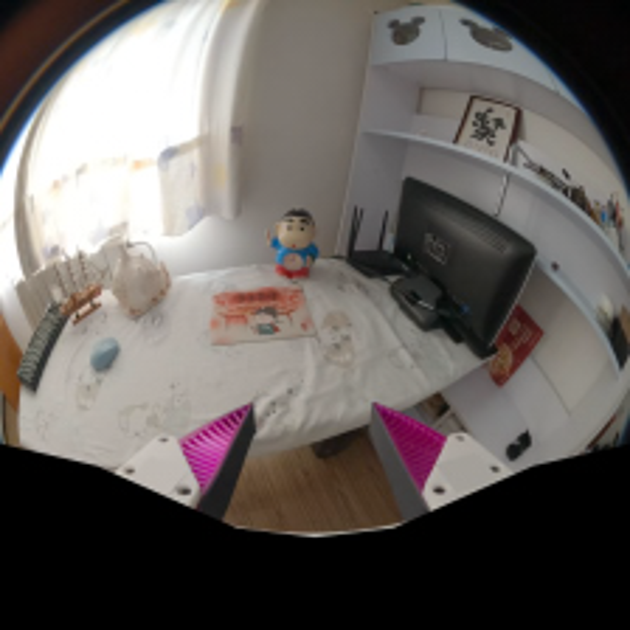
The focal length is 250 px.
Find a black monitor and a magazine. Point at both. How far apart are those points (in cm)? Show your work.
Black monitor: at (459, 260), depth ≈ 55.8 cm
Magazine: at (262, 313), depth ≈ 63.8 cm
Difference in the image plane ≈ 53.8 cm
Depth difference = 63.8 - 55.8 = 8.0 cm
Straight-line distance = √(difference in the image plane² + depth difference²) = √(53.8² + 8.0²) = 54.4 cm
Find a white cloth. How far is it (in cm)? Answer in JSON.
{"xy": [198, 389], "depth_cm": 43.7}
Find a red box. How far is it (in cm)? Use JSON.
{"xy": [516, 344], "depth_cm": 64.1}
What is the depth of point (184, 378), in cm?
44.8
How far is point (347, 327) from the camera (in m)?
0.64
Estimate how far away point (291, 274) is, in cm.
76.9
